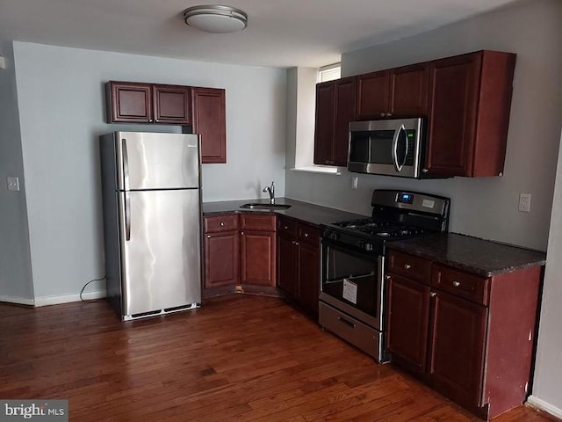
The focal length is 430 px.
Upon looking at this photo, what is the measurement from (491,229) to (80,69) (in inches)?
145

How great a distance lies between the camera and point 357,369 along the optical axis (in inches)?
116

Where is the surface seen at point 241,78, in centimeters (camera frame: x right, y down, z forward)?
(-44, -144, 471)

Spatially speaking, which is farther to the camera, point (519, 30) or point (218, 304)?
point (218, 304)

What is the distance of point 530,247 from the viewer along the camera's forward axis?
8.66 ft

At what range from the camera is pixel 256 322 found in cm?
373

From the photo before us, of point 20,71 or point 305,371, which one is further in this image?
point 20,71

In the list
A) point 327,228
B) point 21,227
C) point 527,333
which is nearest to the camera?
point 527,333

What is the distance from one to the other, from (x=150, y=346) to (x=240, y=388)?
3.01ft

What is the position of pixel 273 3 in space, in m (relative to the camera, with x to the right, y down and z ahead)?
(-0.04, -1.25, 2.61)

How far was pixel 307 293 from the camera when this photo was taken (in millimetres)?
3783

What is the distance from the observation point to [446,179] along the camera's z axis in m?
3.14

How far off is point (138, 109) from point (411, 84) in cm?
243

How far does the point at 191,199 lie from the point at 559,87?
281 centimetres

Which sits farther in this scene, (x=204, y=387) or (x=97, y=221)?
(x=97, y=221)

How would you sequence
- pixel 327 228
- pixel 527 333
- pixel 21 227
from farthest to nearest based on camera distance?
pixel 21 227
pixel 327 228
pixel 527 333

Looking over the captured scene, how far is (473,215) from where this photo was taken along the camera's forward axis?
9.76ft

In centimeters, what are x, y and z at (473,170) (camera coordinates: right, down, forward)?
(117, -24, 263)

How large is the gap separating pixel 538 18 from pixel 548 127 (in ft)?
2.10

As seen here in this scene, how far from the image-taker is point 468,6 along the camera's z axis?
105 inches

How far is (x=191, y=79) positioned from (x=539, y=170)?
328 cm

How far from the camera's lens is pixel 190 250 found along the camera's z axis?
3.91 meters

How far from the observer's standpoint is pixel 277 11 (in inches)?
110
